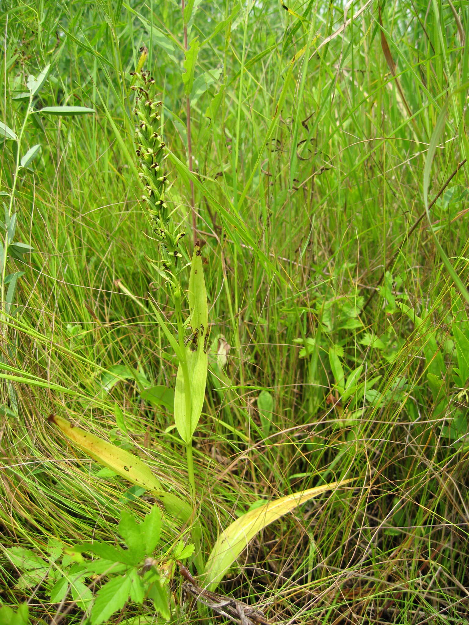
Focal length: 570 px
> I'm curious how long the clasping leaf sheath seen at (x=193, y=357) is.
13.0 cm, roughly.
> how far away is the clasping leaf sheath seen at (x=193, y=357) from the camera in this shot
Approximately 38.6 cm.
